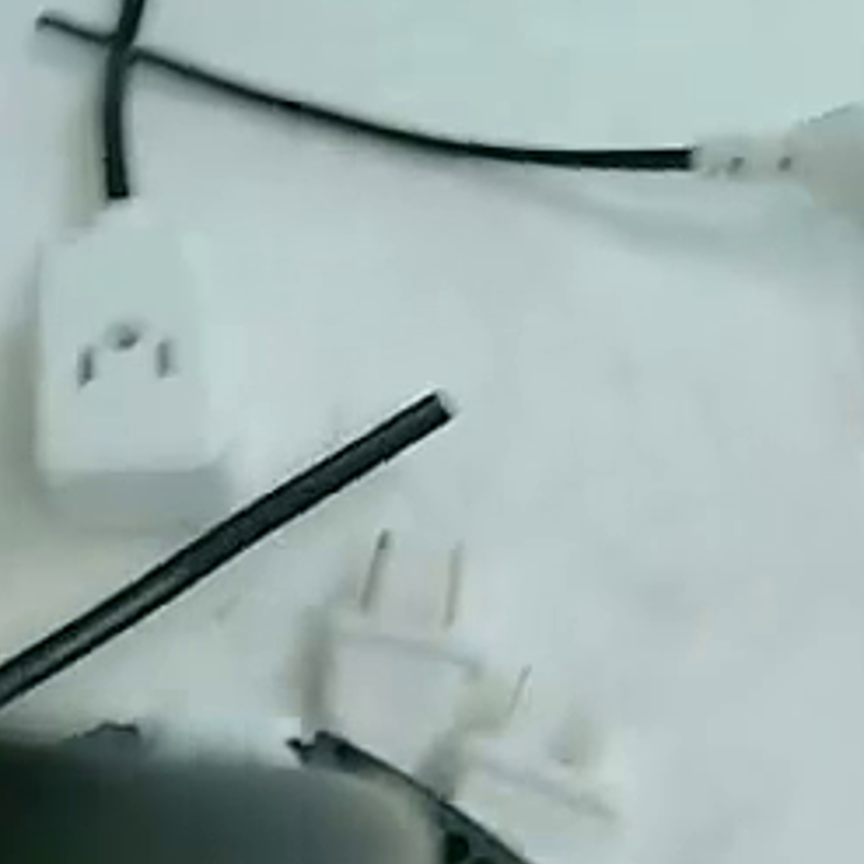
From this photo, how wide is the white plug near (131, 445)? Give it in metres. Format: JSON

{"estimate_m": 0.027}

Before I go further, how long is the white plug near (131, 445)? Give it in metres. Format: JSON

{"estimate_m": 0.051}

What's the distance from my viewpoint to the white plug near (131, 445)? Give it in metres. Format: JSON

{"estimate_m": 0.235}

